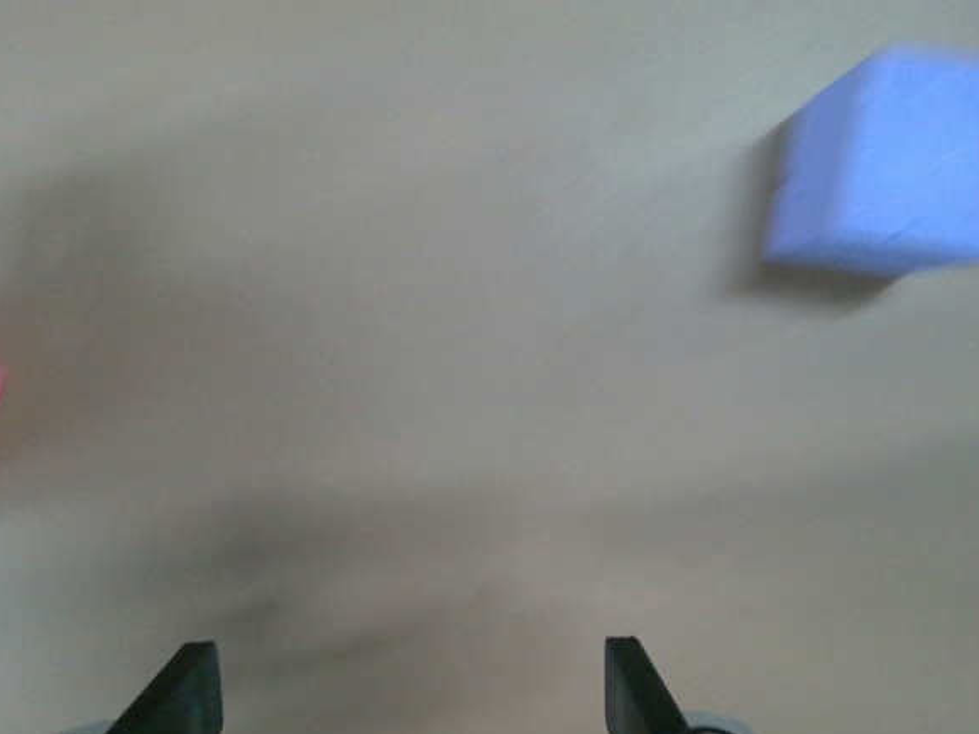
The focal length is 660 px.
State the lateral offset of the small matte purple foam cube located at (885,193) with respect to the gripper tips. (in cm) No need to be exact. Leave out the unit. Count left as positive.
-15
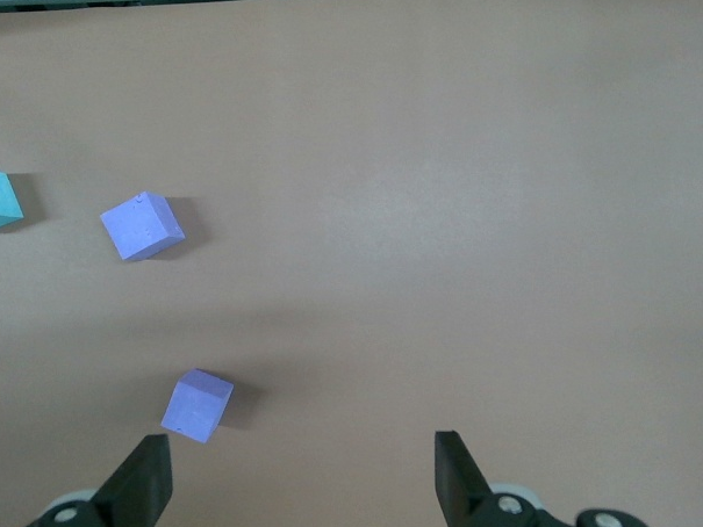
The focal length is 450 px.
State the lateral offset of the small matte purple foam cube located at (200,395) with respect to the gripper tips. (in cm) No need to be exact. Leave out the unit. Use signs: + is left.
14
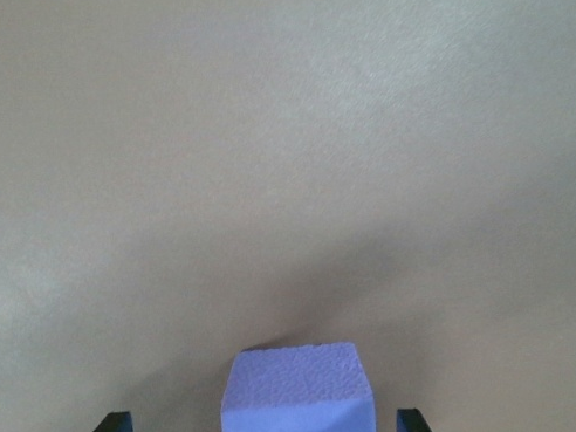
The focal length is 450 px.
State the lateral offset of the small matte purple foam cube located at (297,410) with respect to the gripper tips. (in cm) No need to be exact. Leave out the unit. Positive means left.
-1
